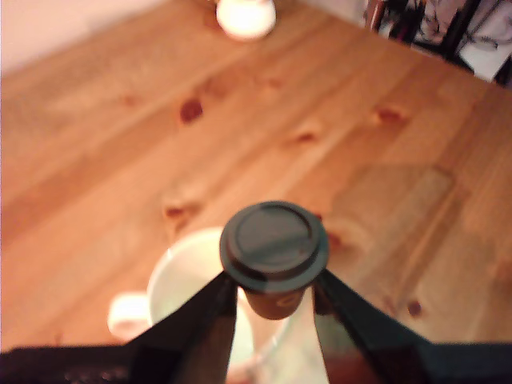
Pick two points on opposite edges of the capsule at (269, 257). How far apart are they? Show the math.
Real size ≈ 3.3 cm
Endpoints: (241, 286), (313, 214)
Size in pixels = √((313 - 241)² + (286 - 214)²) = 102 px
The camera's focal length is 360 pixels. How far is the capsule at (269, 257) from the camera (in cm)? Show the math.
Depth = focal length × real size / size in pixels = 360 × 3.3 / 102 = 11.6 cm
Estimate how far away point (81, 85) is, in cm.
44.6
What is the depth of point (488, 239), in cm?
33.3
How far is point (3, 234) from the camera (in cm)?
31.7
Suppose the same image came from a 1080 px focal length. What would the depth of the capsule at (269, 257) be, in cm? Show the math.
Depth = focal length × real size / size in pixels = 1080 × 3.3 / 102 = 34.9 cm
